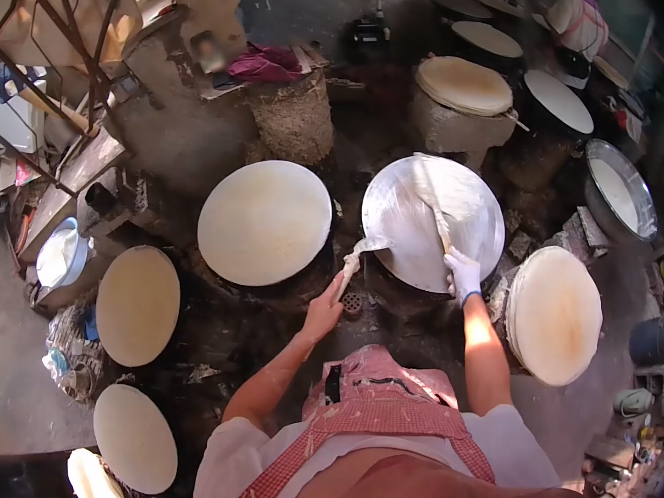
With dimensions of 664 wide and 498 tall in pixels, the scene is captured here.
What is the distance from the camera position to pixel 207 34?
687 mm

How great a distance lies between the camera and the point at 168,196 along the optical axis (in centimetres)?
116.3

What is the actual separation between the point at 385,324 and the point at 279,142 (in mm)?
994

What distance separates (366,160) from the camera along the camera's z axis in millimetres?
1707

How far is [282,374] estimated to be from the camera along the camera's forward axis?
0.459 metres

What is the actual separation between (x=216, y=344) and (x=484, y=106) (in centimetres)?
131.8

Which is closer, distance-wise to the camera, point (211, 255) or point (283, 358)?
point (283, 358)

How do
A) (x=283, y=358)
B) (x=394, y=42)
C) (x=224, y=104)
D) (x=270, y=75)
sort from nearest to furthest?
(x=283, y=358) < (x=270, y=75) < (x=224, y=104) < (x=394, y=42)

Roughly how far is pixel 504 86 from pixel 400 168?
67.0cm

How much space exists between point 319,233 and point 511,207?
1197 millimetres

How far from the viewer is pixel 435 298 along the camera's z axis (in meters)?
0.644

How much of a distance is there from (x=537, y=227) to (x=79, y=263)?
2.402 meters

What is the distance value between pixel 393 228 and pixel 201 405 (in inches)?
33.04

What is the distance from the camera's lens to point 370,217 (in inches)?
27.99

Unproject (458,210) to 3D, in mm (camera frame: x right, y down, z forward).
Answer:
(337, -103, 693)

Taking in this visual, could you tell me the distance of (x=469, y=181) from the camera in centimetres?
72.3

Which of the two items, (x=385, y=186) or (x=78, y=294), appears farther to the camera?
(x=78, y=294)

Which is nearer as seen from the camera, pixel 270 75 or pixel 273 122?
pixel 270 75

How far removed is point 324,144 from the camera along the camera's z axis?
1065mm

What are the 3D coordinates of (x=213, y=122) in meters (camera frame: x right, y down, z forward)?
(-0.489, -0.546, 1.034)

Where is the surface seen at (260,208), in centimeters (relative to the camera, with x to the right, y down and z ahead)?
(-19.9, -11.4, 76.5)

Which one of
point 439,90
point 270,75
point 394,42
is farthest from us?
point 394,42

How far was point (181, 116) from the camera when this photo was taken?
0.929 metres
